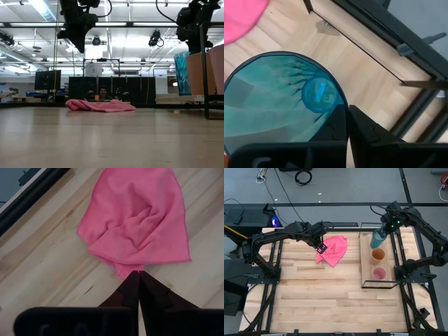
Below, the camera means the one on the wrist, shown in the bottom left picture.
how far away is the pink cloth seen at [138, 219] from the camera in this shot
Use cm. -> 28.5 centimeters
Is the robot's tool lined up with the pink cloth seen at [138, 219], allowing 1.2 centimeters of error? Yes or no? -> No
